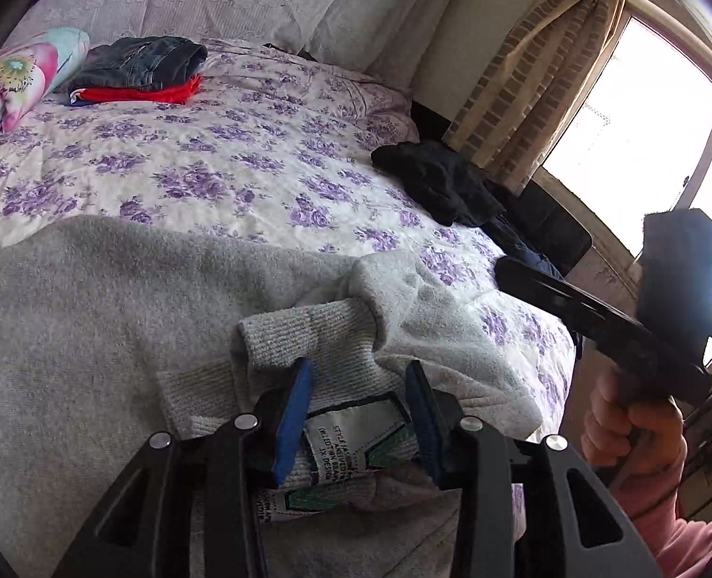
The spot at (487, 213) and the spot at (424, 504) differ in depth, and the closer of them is the spot at (424, 504).
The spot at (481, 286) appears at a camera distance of thirteen inches.
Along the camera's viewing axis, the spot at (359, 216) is twelve inches out.
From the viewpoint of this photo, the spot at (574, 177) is thirty inches away.
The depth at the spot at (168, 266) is five inches.
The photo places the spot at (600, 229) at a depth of twenty-seven inches.
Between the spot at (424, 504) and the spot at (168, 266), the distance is seven inches.
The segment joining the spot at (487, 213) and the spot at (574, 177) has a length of twenty-three inches.
